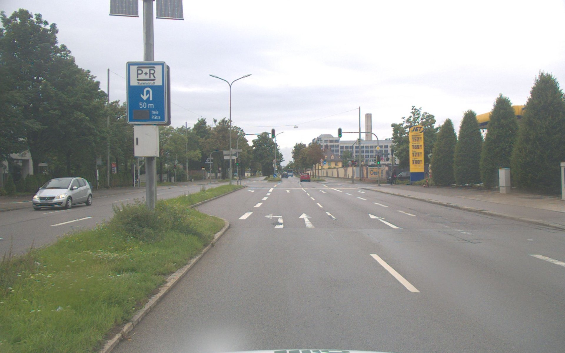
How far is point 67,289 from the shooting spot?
5134mm

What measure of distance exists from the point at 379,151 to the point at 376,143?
0.91 m

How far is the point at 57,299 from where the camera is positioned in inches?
188

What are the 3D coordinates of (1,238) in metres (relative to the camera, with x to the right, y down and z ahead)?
(-7.78, 1.67, 12.96)

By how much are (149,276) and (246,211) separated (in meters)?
12.7

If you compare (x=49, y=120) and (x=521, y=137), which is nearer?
(x=521, y=137)

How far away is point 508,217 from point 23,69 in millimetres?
37046

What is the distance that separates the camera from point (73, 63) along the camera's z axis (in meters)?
41.8

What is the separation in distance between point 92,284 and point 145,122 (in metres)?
7.39

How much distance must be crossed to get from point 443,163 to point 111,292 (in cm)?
3811

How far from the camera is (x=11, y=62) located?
124 feet

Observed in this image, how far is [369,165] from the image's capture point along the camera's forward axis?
70.6 m

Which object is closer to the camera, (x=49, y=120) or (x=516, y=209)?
(x=516, y=209)

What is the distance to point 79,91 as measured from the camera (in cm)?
3757

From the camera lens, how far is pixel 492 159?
30.2m

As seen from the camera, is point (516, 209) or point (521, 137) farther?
point (521, 137)

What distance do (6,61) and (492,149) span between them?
3565 centimetres

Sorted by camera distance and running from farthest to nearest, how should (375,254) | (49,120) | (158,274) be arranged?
1. (49,120)
2. (375,254)
3. (158,274)

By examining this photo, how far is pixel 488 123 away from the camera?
3116 cm

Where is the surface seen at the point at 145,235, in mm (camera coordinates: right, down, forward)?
(-2657, 1107, 8932)

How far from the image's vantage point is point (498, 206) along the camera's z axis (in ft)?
66.3

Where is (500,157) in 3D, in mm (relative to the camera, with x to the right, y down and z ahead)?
(13409, -964, 29862)

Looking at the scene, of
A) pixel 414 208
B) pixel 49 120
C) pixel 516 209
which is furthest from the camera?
pixel 49 120
